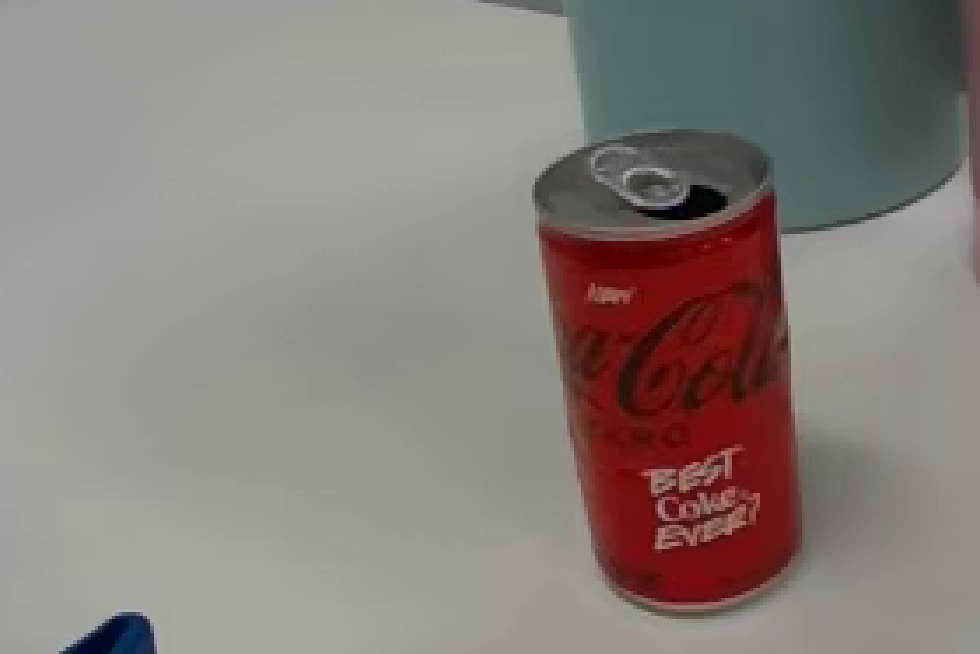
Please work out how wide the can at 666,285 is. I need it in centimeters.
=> Close to 4.9 cm.
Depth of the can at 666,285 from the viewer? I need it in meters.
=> It's 0.282 m away.
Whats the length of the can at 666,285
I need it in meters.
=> Best guess, 0.112 m.
